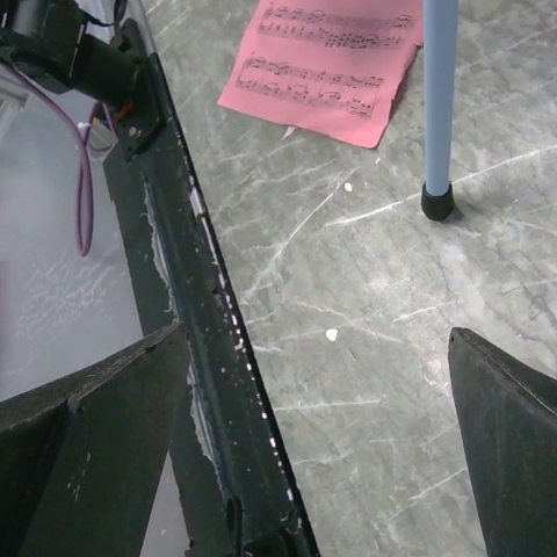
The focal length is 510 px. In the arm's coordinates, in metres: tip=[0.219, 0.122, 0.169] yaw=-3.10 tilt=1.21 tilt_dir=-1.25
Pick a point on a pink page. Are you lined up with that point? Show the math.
Pink page: at (326, 49)
Going straight down, the gripper lands at: (504, 368)
Gap right in the image ≈ -0.121 m
Gap up in the image ≈ 0.259 m
Image right, in the arm's axes = (cos(yaw), sin(yaw)) = (cos(-3.10), sin(-3.10)) = (-0.999, -0.042)
Image up, in the arm's axes = (-sin(yaw), cos(yaw)) = (0.042, -0.999)
Move = gap right · image right + gap up · image up = -0.121 · (-0.999, -0.042) + 0.259 · (0.042, -0.999) = (0.132, -0.254) m
Target = tip + move = (0.219, 0.122) + (0.132, -0.254) = (0.351, -0.132) m
Distance to move = √(0.132² + (-0.254)²) = 0.286 m
Lined up (within 0.02 m)? 0.286 ≥ 0.02, so no
